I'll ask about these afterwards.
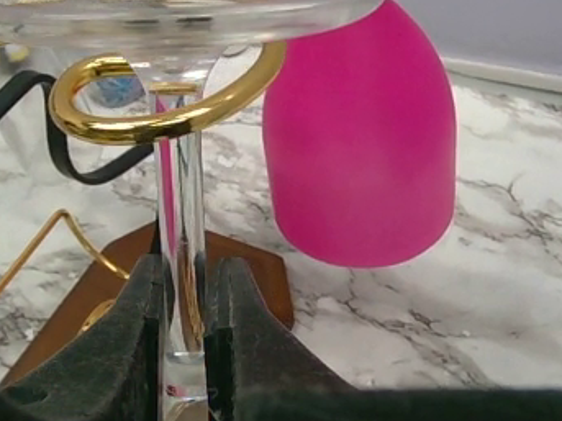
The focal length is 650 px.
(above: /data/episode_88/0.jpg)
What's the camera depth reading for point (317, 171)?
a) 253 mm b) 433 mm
a
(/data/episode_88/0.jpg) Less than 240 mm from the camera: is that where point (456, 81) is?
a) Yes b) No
b
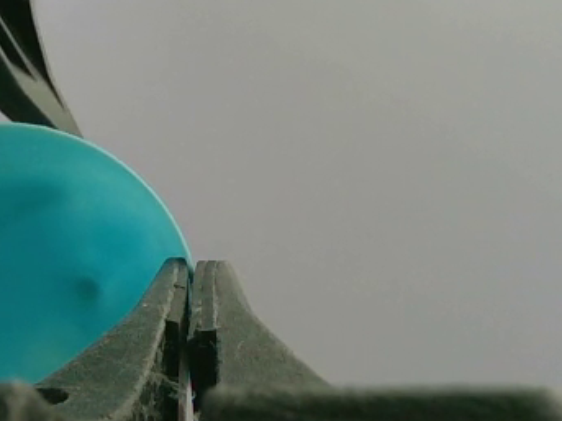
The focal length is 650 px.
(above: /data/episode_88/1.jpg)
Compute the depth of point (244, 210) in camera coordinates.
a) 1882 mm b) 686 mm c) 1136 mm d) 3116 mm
b
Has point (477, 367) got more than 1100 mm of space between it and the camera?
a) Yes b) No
b
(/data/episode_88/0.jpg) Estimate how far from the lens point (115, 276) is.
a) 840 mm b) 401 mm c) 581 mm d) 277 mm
b
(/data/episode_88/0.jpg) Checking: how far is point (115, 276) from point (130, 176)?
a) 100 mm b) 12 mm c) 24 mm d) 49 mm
a
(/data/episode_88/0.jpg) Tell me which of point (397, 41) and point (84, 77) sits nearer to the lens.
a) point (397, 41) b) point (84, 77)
b
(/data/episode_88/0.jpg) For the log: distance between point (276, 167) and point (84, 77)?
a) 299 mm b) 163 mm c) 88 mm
b
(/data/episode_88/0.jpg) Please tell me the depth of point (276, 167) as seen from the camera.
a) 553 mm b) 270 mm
b
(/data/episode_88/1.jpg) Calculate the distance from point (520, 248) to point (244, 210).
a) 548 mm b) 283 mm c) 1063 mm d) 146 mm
b
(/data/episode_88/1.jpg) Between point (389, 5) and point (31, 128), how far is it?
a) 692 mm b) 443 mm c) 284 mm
a
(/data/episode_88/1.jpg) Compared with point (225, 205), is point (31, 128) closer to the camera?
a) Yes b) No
a
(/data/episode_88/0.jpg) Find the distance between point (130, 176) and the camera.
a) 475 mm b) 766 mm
a
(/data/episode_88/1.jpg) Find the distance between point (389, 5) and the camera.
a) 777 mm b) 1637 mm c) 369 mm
a
